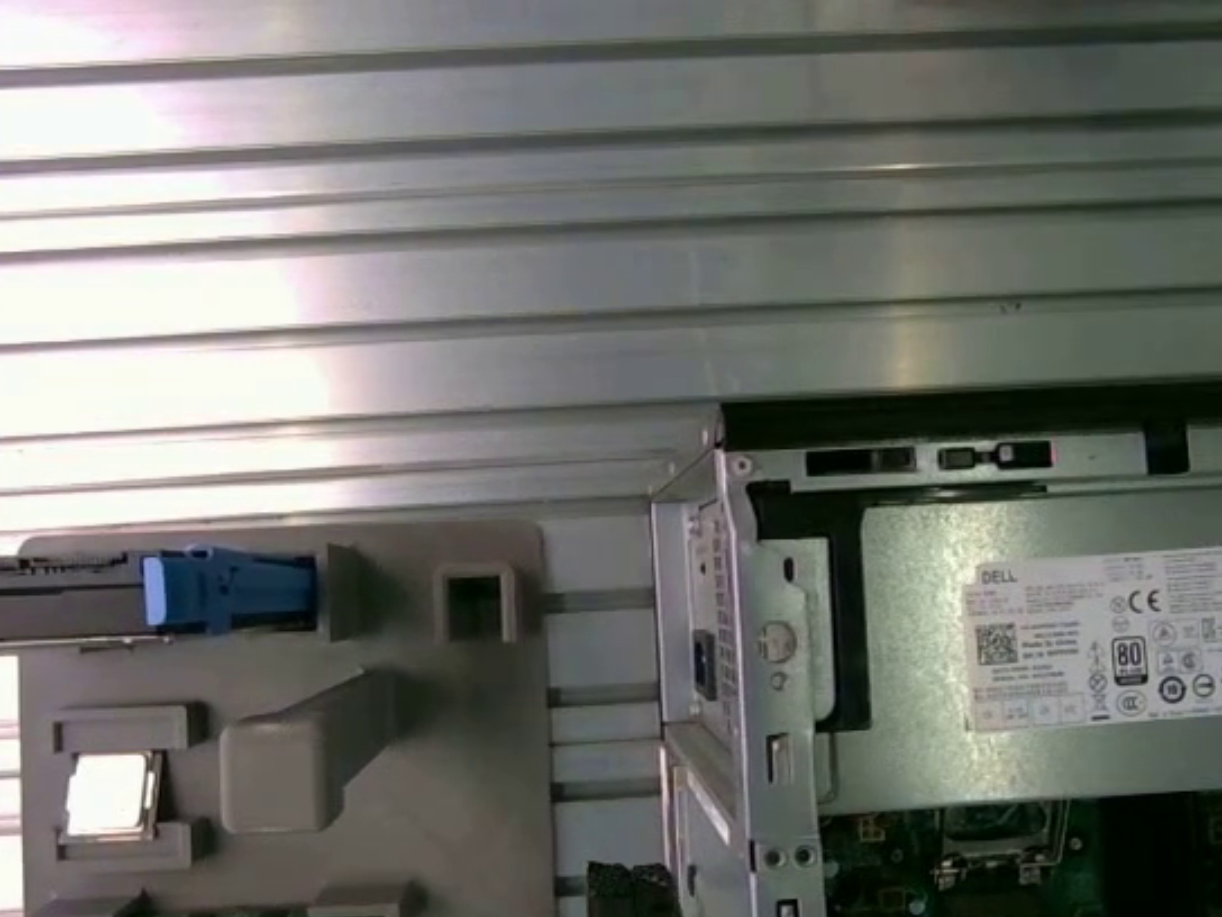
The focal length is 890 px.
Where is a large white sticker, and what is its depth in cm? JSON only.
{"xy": [1106, 639], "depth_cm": 22.1}
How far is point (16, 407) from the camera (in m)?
0.374
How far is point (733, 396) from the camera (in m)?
0.382
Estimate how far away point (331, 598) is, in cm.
33.4
